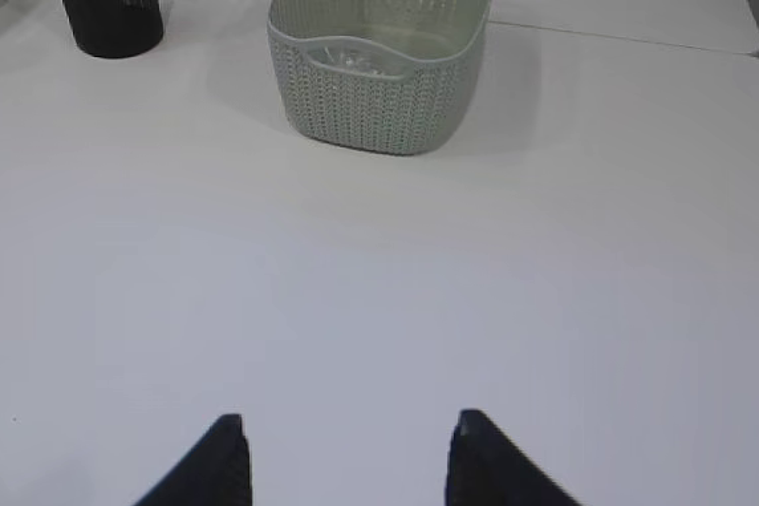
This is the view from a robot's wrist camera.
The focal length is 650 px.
1. How far does the arm still need to advance before the fingertips are even with the basket at 374,73? In inches, please. Roughly is fine.
About 14 inches along the axis.
2. Relative to the gripper's current aim, how far over and up or down is the basket at 374,73? In inches, please. Roughly is fine.
1 inch right and 1 inch up, roughly.
